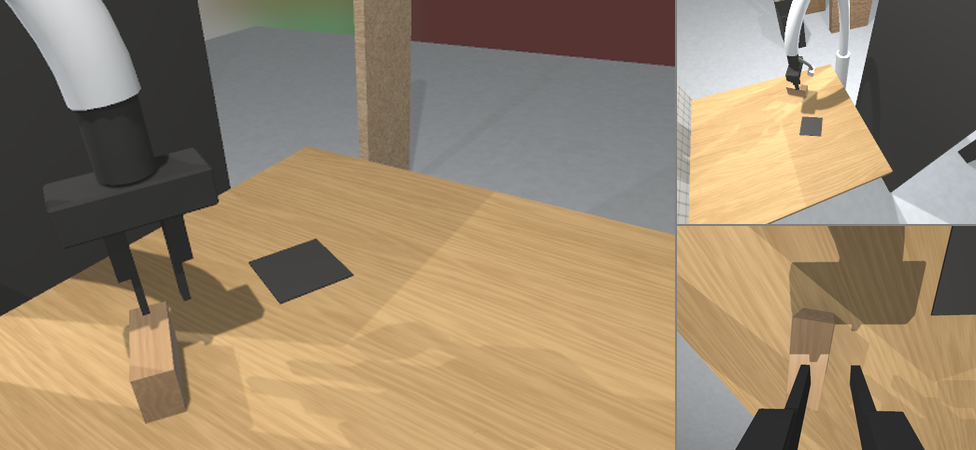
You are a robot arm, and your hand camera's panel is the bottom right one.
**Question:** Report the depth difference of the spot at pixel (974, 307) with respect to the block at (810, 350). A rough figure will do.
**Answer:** My estimate is 4 centimeters.

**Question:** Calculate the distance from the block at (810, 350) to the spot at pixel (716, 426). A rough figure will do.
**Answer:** Approximately 200 centimeters.

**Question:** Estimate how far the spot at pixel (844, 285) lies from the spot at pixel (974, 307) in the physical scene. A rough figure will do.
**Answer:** 16 centimeters

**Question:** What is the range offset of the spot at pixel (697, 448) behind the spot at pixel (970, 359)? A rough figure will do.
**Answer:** 141 centimeters farther.

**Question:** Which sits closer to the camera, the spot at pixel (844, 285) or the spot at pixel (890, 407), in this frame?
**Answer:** Should be the spot at pixel (844, 285).

